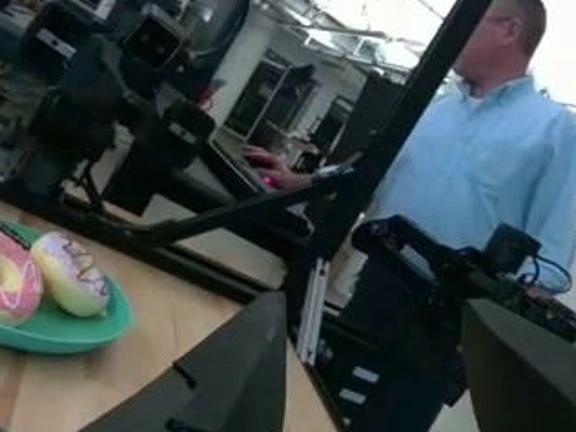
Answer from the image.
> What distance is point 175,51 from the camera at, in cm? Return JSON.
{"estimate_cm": 52.6}
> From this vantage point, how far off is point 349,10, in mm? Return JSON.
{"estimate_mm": 4233}
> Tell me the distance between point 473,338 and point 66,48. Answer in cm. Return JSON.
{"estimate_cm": 52.1}
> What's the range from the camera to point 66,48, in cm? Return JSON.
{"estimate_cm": 53.7}
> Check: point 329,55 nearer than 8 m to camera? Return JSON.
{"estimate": true}
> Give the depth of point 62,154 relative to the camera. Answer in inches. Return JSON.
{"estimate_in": 22.5}
